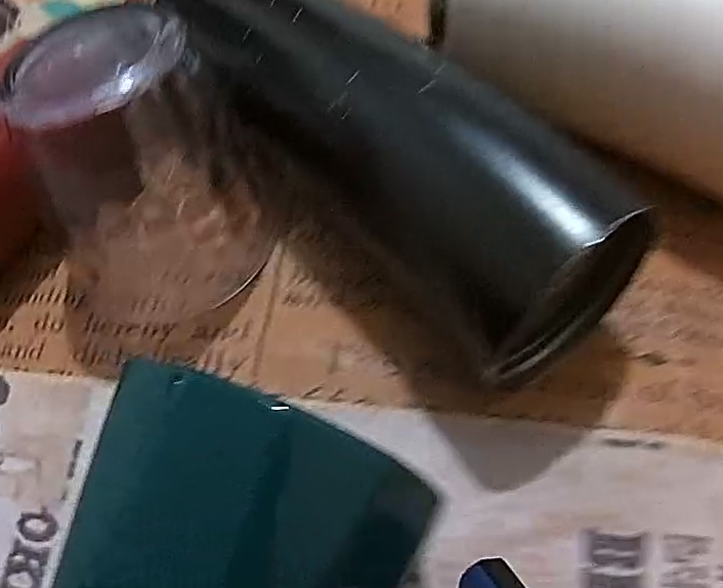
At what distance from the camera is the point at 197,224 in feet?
0.584

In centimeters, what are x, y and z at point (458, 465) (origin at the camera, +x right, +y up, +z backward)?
(2.7, -4.5, -16.6)

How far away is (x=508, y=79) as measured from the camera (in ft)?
0.675

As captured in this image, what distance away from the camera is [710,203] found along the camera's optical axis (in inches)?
8.48

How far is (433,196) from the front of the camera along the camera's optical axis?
0.491 ft

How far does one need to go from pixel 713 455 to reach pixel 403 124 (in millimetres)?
127

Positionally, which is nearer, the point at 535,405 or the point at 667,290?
the point at 535,405

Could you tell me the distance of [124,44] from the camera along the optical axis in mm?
150

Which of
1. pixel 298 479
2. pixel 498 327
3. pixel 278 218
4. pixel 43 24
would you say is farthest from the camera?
pixel 43 24

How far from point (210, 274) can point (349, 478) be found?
108 mm

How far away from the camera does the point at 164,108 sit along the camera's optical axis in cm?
15.0

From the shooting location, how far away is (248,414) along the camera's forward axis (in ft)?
0.313

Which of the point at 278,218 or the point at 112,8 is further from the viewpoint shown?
the point at 278,218

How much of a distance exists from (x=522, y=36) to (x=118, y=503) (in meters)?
0.179

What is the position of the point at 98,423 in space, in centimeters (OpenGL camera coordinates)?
(-7.9, -3.8, -17.6)

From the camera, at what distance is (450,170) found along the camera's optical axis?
0.148 meters

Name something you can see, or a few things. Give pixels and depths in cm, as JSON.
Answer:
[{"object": "newspaper-print tablecloth", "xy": [686, 538], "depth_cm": 15.0}]
